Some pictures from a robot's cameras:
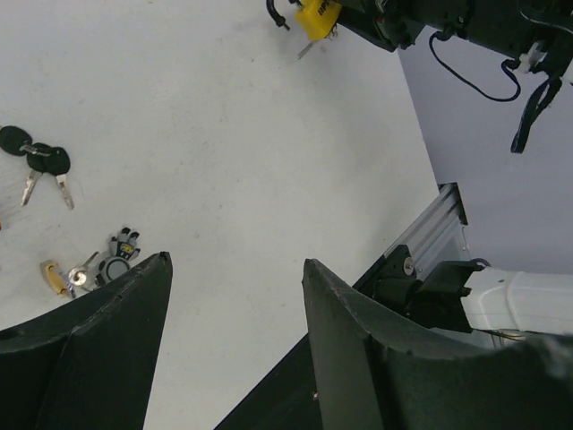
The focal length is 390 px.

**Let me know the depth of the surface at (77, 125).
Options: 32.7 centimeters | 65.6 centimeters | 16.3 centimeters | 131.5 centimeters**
32.7 centimeters

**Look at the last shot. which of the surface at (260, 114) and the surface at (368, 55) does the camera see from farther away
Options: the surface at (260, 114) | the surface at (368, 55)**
the surface at (368, 55)

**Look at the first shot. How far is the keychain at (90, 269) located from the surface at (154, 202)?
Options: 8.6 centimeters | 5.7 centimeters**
8.6 centimeters

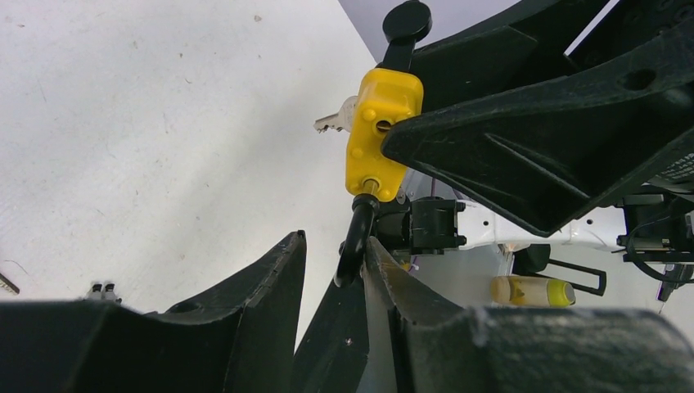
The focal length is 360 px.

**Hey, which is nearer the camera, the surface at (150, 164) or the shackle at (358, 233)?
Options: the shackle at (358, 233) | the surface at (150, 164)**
the shackle at (358, 233)

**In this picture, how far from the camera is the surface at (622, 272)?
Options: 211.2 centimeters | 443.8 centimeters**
211.2 centimeters

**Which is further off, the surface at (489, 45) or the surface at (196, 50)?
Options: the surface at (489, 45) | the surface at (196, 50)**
the surface at (196, 50)

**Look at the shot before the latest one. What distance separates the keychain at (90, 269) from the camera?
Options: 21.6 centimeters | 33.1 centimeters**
33.1 centimeters

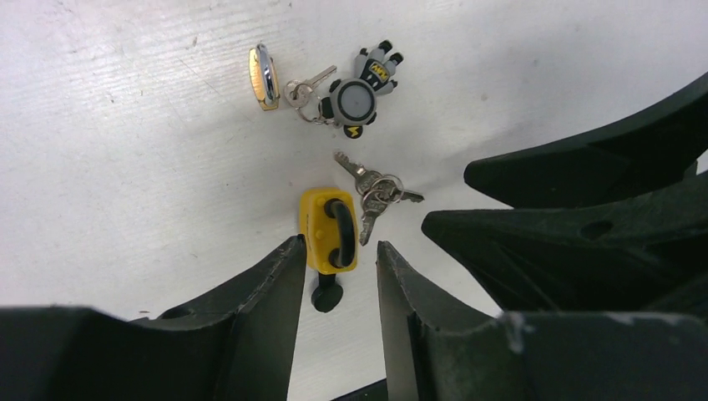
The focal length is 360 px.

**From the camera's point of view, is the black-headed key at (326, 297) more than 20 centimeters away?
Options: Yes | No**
Yes

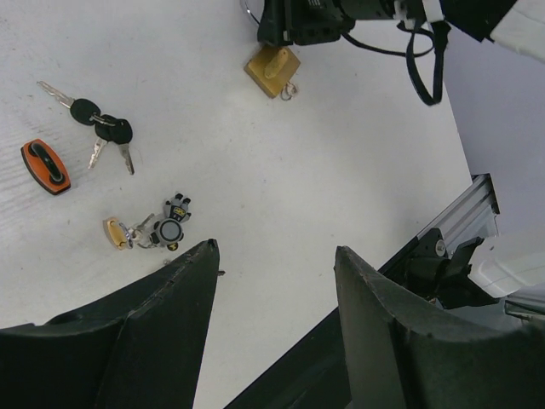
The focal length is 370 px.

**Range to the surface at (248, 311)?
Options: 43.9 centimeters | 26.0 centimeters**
43.9 centimeters

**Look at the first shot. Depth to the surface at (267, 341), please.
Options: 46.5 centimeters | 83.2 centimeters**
46.5 centimeters

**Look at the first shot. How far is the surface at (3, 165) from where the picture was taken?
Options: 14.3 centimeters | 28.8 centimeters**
28.8 centimeters

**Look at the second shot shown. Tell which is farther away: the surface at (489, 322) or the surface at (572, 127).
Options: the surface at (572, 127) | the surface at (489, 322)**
the surface at (572, 127)

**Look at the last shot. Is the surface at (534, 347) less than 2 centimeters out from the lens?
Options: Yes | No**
No

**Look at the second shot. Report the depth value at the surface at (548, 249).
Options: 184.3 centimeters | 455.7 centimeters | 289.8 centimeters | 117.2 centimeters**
184.3 centimeters

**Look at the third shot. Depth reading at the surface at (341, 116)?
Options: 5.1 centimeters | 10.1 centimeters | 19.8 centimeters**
19.8 centimeters

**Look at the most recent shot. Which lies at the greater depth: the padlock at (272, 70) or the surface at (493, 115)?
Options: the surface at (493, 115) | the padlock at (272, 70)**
the surface at (493, 115)

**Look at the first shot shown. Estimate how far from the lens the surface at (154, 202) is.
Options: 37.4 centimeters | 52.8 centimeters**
37.4 centimeters

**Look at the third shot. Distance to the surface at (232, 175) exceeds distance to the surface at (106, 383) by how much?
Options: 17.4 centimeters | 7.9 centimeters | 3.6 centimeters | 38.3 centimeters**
17.4 centimeters

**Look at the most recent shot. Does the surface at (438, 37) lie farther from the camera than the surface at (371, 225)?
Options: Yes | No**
No

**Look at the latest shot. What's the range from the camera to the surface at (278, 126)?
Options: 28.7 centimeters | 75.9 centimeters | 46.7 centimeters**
46.7 centimeters

